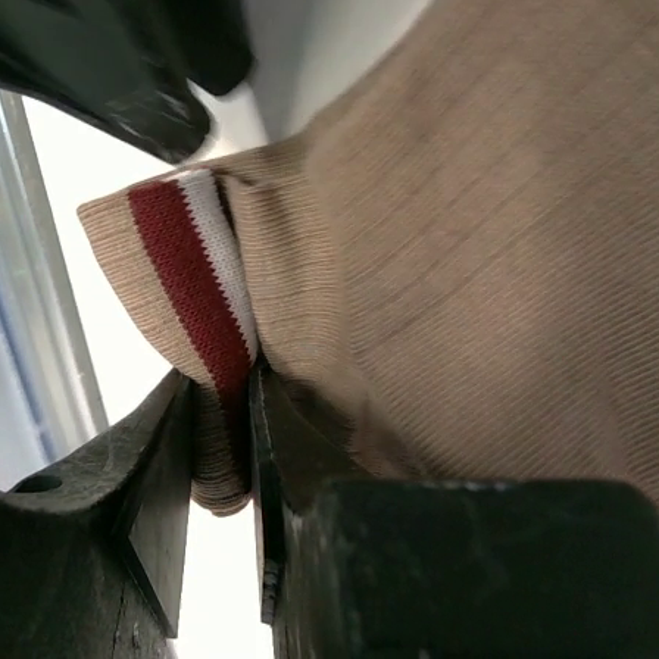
The distance separating the long tan-brown cloth sock at column 472, row 243 from the fingertips is 0.07 m.
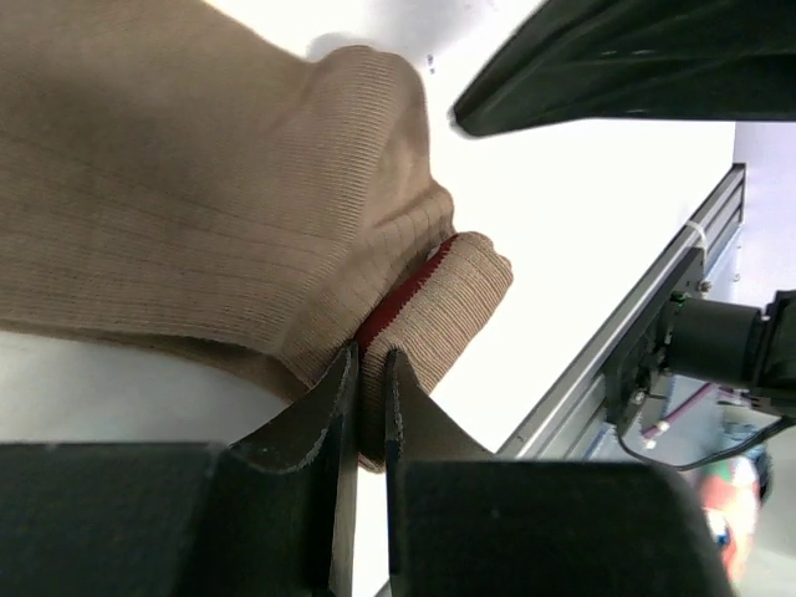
The distance separating the long tan-brown cloth sock at column 219, row 198 from the fingertips is 0.06 m.
